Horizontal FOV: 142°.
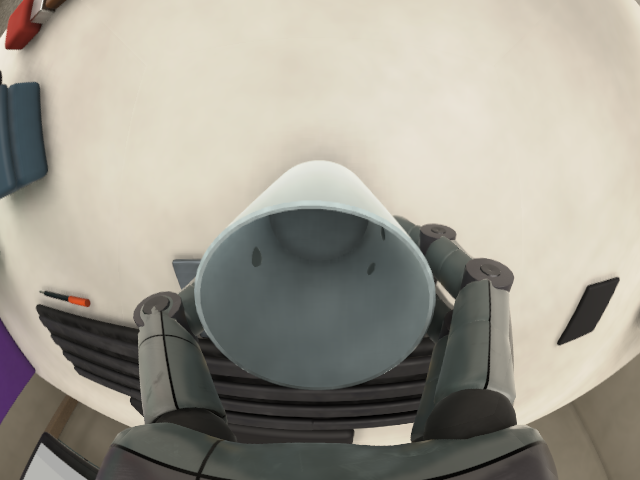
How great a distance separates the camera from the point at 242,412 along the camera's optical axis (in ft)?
1.002

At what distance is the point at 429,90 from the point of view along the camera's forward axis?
0.497 ft

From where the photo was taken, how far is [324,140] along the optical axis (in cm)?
17.1

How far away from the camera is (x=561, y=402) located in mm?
421

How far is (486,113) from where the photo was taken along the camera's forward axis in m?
0.154

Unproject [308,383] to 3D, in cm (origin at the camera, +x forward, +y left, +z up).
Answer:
(8.5, 0.4, -5.3)

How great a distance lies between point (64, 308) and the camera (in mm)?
272

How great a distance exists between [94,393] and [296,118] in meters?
0.834

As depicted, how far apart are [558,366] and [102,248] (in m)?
0.767

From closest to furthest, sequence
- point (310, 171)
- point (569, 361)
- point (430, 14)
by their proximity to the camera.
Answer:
point (310, 171), point (430, 14), point (569, 361)

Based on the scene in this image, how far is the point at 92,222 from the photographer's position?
7.97 inches

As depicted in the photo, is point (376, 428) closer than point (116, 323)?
No

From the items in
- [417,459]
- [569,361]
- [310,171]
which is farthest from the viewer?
[569,361]

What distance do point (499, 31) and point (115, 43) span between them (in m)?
0.324

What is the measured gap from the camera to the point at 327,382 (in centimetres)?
8.5

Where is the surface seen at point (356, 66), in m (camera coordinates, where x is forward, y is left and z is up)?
(0.147, -0.025, 0.119)

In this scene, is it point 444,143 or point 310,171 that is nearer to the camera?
point 310,171

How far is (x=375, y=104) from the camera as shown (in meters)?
0.159

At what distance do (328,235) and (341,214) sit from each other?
0.051 ft

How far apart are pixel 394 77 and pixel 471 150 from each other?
0.266 ft

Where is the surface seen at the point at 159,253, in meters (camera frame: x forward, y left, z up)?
(0.215, 0.155, -0.013)

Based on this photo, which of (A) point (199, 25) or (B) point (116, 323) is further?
(B) point (116, 323)

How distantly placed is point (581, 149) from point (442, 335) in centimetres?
26.5
